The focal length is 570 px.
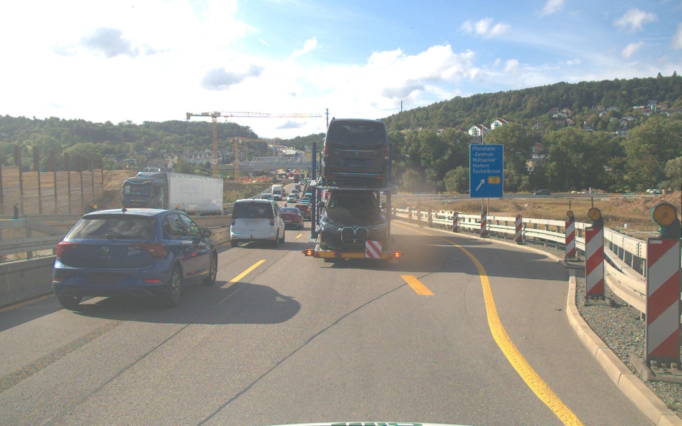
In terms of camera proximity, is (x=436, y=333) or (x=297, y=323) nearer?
(x=436, y=333)

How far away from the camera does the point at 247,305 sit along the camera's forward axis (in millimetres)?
8715

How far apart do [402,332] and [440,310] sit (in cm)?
186

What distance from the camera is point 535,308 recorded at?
30.0 feet

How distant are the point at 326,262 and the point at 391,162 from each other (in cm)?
317

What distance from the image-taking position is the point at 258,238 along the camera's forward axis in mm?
21502

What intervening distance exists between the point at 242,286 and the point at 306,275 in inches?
85.9

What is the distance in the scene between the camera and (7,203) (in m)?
43.9

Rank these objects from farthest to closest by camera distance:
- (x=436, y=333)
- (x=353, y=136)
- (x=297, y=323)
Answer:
(x=353, y=136), (x=297, y=323), (x=436, y=333)

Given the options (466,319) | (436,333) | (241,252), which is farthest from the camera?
(241,252)

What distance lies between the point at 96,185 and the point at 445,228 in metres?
41.6

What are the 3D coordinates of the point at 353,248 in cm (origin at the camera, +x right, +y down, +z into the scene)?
(23, 119, 1823)

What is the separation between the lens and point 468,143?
111 feet

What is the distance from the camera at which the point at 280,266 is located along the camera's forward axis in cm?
1483

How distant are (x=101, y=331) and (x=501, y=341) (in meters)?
5.05

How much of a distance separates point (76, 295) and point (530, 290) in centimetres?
797

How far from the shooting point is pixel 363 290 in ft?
34.8

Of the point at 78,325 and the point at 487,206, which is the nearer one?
the point at 78,325

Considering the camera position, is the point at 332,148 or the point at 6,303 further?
the point at 332,148

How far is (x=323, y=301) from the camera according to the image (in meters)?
9.27

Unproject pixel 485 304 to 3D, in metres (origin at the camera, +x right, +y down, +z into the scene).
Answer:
(2.25, 1.47, 9.32)

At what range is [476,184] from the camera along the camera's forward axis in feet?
111

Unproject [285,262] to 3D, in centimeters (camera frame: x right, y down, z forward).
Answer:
(-172, 140, 1600)
